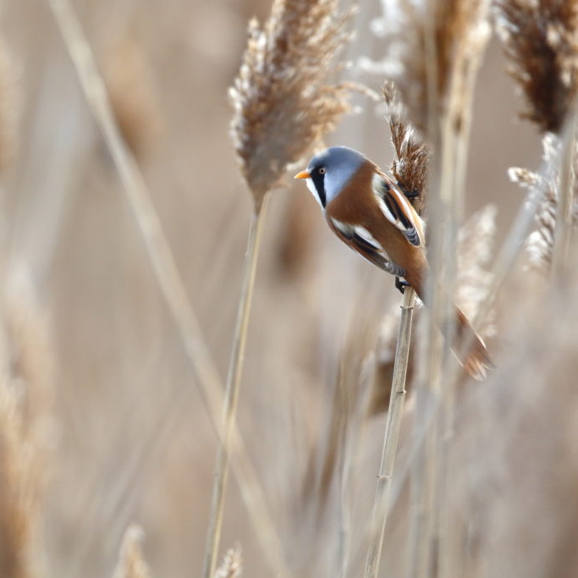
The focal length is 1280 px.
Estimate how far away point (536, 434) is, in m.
0.48
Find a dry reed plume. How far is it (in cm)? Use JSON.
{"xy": [406, 148], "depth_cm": 63.7}
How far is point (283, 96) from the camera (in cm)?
65.3
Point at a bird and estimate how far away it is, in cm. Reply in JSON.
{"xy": [383, 231], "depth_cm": 63.7}
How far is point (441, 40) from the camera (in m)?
0.58
